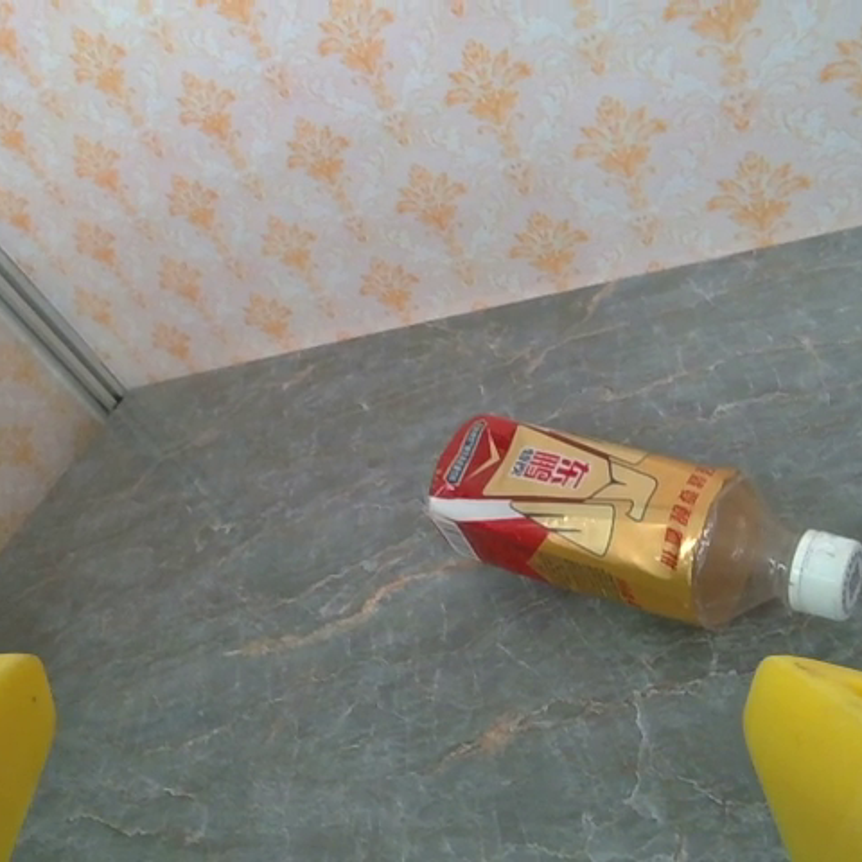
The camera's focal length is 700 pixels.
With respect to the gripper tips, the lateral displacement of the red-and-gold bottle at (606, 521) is 0.084 metres right.
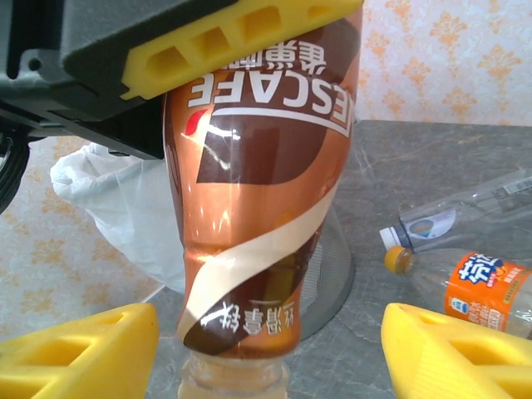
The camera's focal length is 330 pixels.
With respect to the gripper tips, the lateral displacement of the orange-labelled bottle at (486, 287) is 0.178 metres right.
